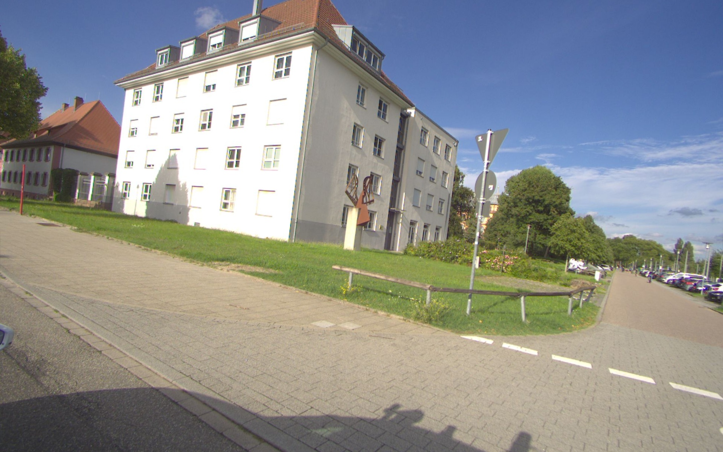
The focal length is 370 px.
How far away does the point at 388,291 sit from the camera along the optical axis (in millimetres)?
9095

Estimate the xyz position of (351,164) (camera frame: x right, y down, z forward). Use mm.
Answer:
(-826, -4717, 25363)

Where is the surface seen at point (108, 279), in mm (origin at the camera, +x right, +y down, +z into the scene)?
(-4976, 812, 7259)

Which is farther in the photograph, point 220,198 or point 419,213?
point 419,213

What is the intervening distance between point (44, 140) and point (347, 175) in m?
44.5

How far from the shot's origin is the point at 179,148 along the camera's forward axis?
28.6m

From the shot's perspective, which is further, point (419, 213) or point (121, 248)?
point (419, 213)

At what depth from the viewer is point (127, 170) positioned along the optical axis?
33.4 m

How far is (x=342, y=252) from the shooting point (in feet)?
62.2

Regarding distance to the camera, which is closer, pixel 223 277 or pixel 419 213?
pixel 223 277

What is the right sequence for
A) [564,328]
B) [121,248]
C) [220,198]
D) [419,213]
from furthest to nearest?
[419,213] > [220,198] > [121,248] > [564,328]

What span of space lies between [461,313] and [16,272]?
8.60 m

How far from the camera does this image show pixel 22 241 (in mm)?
10938

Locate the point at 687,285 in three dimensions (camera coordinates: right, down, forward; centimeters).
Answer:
(3603, 525, 4134)

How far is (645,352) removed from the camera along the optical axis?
22.1ft

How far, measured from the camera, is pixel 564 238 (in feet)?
117

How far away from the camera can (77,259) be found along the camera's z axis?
9.03m

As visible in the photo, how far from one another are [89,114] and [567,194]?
3023 inches

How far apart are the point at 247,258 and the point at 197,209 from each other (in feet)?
56.1

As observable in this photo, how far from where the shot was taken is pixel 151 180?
30.8m

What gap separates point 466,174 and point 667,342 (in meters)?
66.8

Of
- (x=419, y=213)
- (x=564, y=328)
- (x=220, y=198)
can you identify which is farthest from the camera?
(x=419, y=213)

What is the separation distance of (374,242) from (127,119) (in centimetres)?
2550
